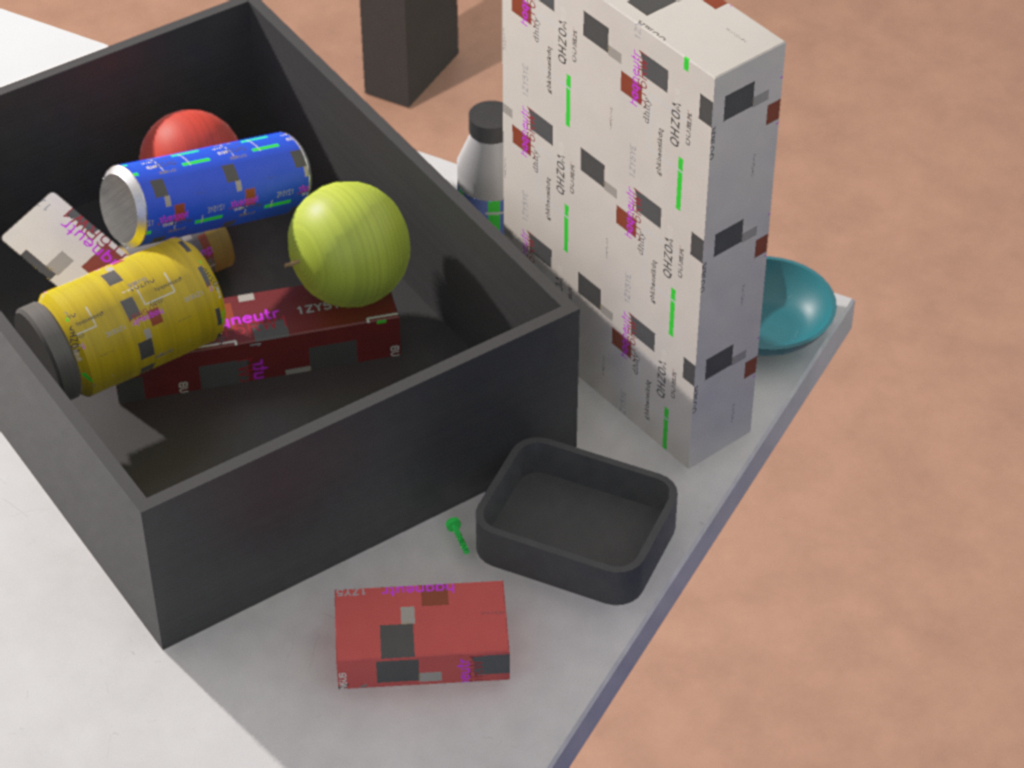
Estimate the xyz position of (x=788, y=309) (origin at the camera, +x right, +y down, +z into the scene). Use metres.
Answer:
(0.187, -0.050, 1.662)

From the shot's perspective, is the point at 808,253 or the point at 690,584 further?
the point at 808,253

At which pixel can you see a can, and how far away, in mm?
[204,189], 1566 mm

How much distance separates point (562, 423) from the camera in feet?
5.090

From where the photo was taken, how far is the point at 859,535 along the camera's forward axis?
270.8cm

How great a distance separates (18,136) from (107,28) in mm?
1757

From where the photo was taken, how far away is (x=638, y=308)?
59.84 inches

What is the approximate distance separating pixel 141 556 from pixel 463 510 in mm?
223

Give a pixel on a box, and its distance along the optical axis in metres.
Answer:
[421,635], 1.428 metres

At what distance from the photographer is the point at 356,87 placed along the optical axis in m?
3.291

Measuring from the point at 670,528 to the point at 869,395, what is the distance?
4.583 feet

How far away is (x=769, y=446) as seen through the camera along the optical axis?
1.599 metres

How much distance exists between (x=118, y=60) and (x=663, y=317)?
0.446 meters

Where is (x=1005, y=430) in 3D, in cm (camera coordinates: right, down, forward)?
(56.7, 5.3, 282.4)

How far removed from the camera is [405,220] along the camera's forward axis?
1.643 m

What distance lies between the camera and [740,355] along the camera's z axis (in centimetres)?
152.3

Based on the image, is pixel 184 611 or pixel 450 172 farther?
pixel 450 172

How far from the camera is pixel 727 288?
57.92 inches
